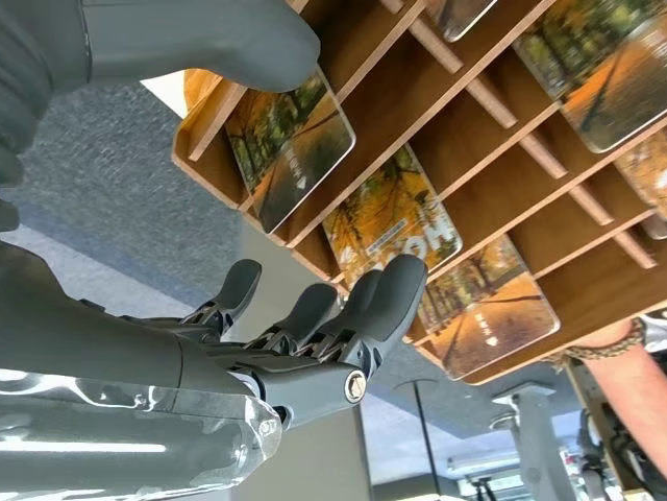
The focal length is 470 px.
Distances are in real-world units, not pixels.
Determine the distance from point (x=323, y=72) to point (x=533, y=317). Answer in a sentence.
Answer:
The distance from point (x=323, y=72) to point (x=533, y=317) is 11.9 cm.
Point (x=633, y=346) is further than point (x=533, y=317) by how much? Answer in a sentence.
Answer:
The camera's distance to point (x=633, y=346) is greater than its distance to point (x=533, y=317) by 26.8 cm.
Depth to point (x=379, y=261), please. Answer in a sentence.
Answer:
Point (x=379, y=261) appears at a camera distance of 18.5 cm.
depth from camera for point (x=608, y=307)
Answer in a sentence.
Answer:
The distance from the camera to point (x=608, y=307) is 17.8 cm.
